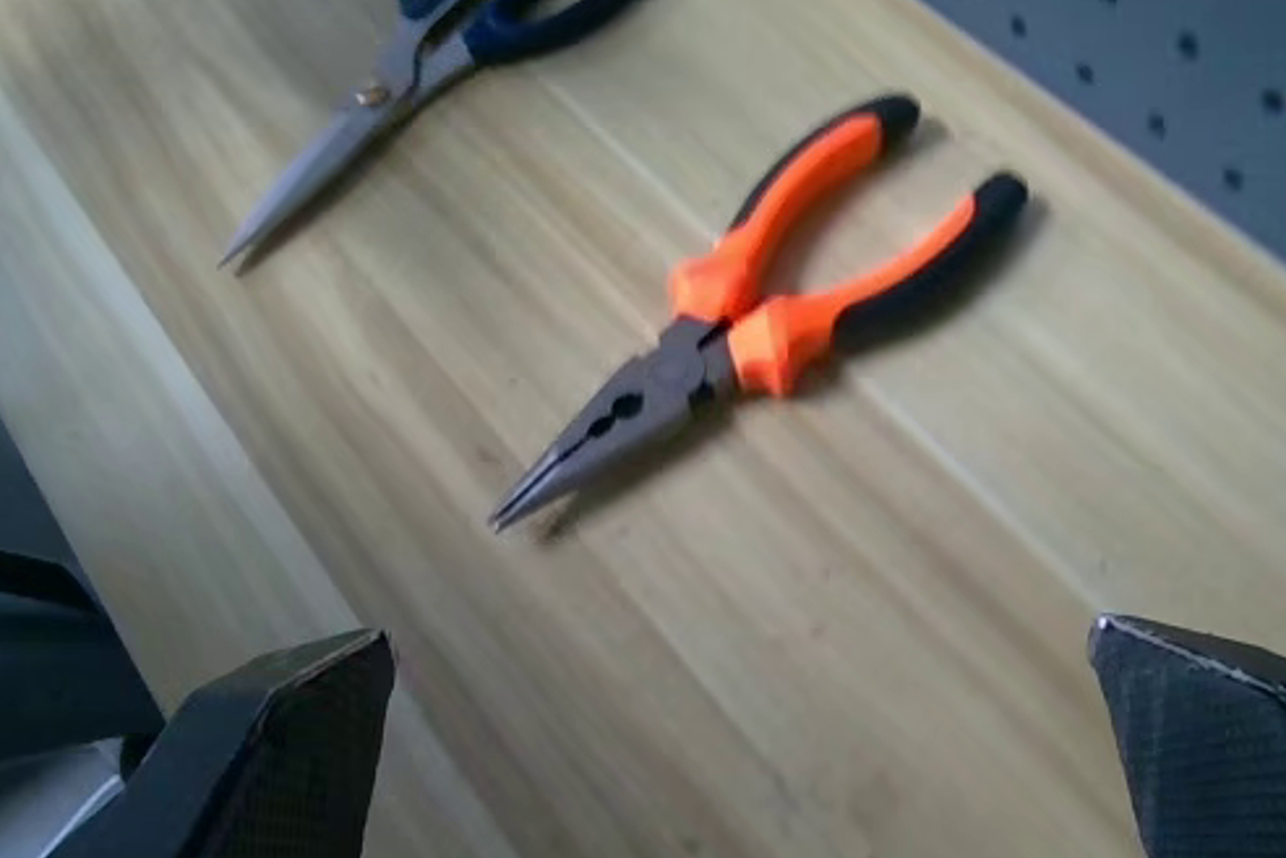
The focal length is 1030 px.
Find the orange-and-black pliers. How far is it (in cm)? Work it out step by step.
Position in the image: (734, 340)
Edges: (676, 272), (794, 390)
Span in pixels = √((794 - 676)² + (390 - 272)²) = 167 px
True span ≈ 4.5 cm
Depth = focal length × true span / span in pixels = 1030 × 4.5 / 167 = 27.8 cm
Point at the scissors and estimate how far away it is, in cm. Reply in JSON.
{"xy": [468, 19], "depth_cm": 32.9}
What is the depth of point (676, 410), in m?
0.256
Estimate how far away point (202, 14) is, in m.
0.358
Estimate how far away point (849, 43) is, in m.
0.304
